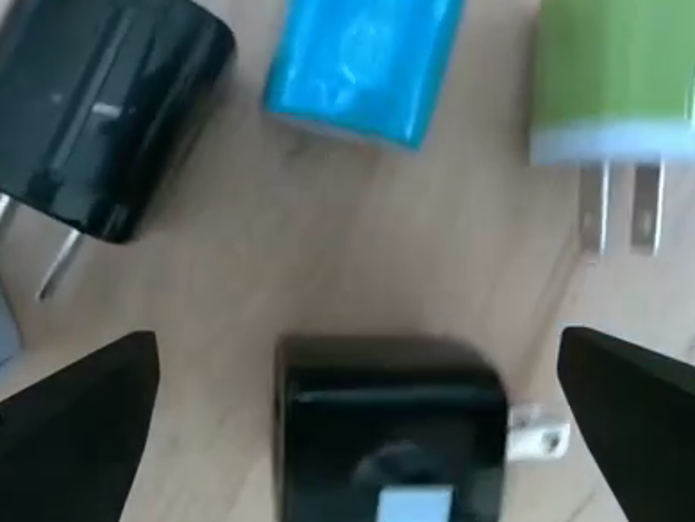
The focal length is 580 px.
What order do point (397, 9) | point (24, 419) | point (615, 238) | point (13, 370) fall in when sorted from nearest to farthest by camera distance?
point (24, 419) → point (397, 9) → point (13, 370) → point (615, 238)

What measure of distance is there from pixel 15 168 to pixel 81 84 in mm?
16

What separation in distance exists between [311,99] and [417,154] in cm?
3.7

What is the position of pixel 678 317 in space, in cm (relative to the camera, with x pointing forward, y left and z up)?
(14.3, -7.8, -1.3)

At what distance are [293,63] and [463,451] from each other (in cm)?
7.3

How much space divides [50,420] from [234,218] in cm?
6.0

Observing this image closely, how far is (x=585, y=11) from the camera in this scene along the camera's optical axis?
107 millimetres

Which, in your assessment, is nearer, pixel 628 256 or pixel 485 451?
pixel 485 451

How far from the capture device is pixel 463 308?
133 mm

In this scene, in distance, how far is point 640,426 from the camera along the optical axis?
8.9cm

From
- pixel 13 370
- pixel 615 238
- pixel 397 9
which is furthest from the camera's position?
pixel 615 238

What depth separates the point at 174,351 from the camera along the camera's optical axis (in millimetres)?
121

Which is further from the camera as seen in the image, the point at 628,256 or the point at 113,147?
the point at 628,256

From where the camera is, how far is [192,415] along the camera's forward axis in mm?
124

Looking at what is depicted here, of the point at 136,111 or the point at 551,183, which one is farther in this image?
the point at 551,183

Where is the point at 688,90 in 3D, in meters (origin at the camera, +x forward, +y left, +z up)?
(0.103, -0.059, 0.029)

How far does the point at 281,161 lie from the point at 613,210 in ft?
0.25

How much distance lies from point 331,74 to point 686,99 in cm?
6.2

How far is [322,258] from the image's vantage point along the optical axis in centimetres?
12.4

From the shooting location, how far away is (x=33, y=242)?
0.368 feet

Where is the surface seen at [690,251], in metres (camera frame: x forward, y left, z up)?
(0.142, -0.080, 0.002)

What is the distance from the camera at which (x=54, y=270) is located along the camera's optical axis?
0.11 meters

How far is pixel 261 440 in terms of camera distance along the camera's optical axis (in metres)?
0.13
